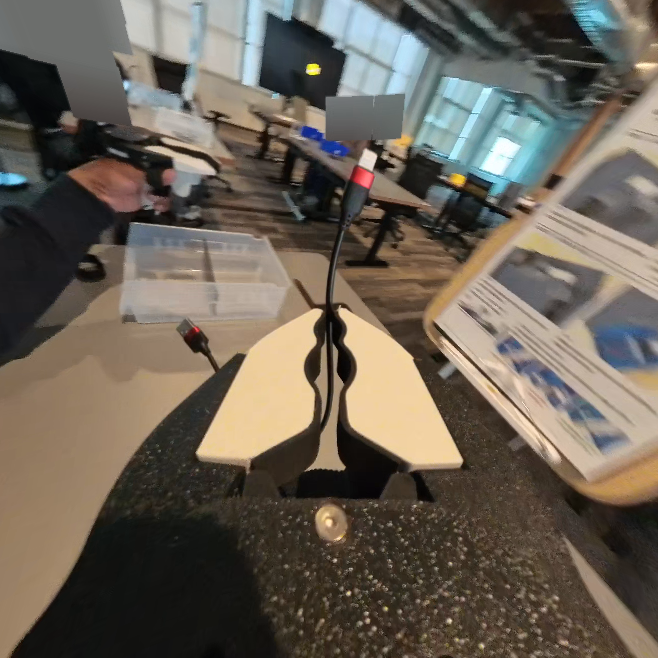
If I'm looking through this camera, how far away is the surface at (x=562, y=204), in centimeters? 36.9 centimeters.
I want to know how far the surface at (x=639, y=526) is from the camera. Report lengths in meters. 1.449 meters.
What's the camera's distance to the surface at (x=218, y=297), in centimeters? 53.0 centimeters.
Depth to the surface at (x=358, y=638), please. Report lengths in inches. 1.5 inches.
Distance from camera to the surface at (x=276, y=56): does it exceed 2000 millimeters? Yes.
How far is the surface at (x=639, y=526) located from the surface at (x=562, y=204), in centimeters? 208.4 centimeters.
